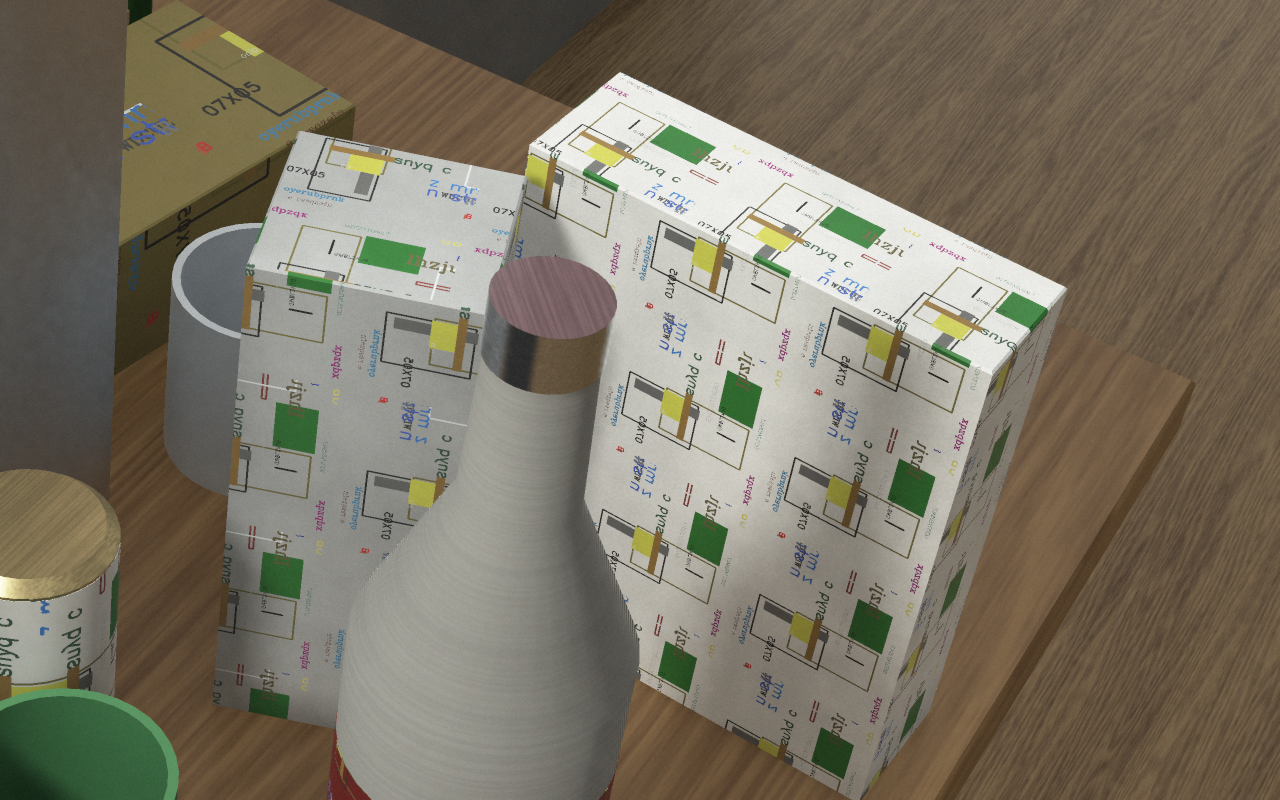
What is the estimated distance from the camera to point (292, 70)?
43.38 inches

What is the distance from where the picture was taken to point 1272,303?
2721 millimetres

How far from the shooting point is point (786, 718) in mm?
941

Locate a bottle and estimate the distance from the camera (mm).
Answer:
(500,584), 677 mm

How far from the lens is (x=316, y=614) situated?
2.947 feet

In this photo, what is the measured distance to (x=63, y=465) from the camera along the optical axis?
36.63 inches

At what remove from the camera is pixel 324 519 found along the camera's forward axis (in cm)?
87.1

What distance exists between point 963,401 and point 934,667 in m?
0.152

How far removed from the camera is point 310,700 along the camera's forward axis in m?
0.925

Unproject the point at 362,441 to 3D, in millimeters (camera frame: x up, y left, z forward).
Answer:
(-13, 84, 847)

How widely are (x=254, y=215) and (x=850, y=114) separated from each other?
72.16 inches

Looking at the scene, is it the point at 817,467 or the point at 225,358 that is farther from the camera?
the point at 225,358

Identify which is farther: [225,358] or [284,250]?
[225,358]

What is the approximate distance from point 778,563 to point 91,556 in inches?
9.09

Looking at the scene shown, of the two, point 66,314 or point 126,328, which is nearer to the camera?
point 66,314

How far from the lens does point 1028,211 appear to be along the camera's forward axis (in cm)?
277.4

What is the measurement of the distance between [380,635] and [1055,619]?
0.408 m

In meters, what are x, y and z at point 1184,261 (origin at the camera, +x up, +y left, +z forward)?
(0.137, -0.538, 2.751)
